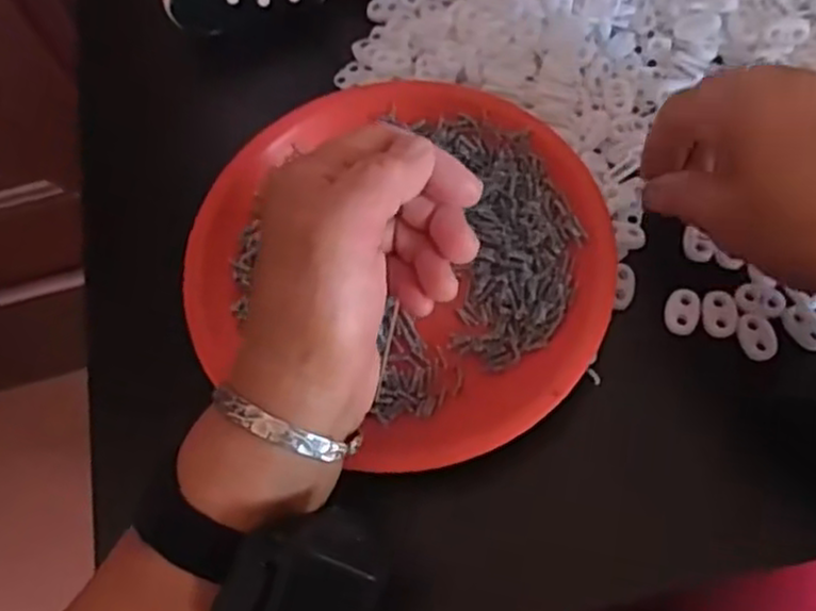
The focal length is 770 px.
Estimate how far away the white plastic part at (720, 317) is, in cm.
35.7
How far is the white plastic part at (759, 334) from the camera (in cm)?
35.1
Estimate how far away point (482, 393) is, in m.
0.35
